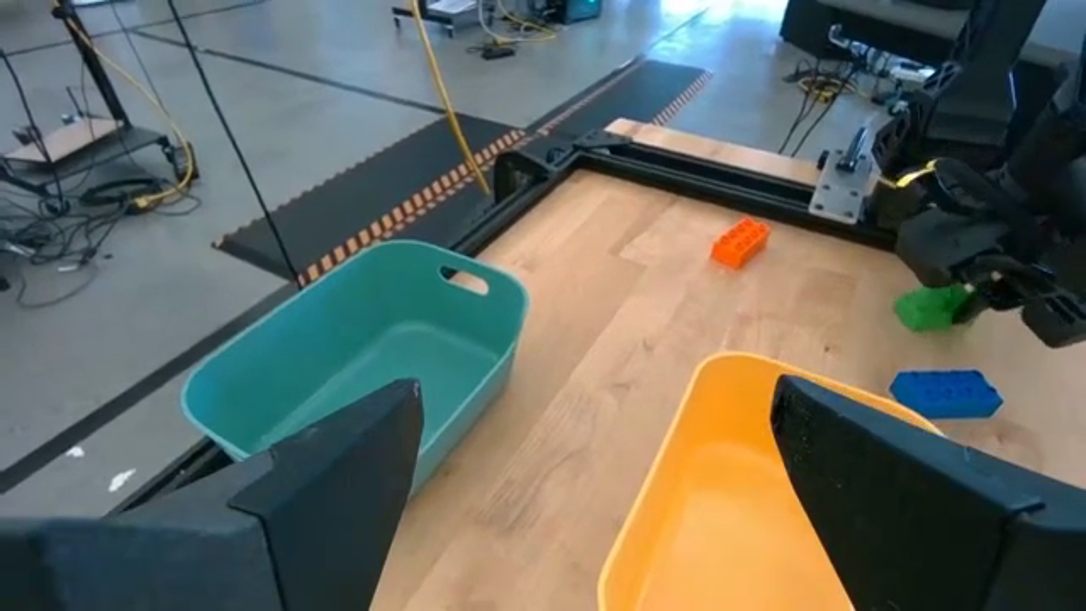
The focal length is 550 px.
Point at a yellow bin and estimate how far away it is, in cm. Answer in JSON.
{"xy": [718, 549], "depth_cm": 33.0}
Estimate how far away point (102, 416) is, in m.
1.415
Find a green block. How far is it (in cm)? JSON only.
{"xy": [925, 308], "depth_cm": 48.0}
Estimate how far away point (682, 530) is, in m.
0.339
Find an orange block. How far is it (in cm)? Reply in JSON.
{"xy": [744, 238], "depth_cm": 56.0}
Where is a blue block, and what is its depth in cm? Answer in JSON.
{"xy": [937, 392], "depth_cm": 40.4}
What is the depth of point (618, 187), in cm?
67.3
